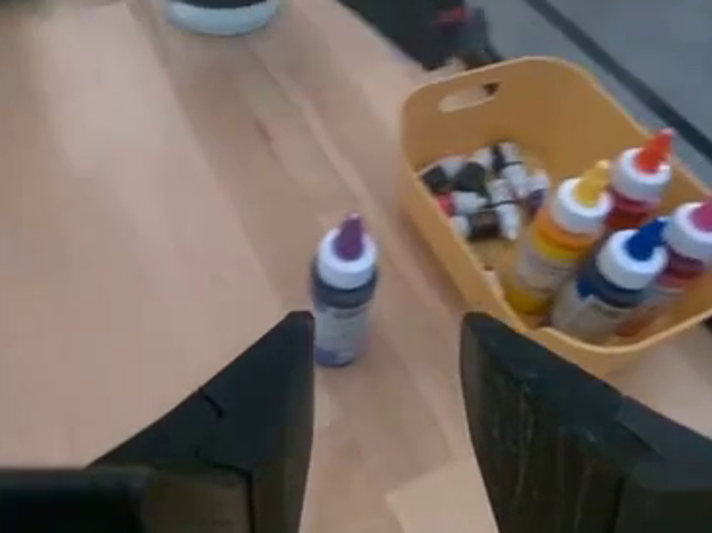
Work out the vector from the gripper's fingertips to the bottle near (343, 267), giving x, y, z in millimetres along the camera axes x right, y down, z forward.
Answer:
(-3, -7, 192)
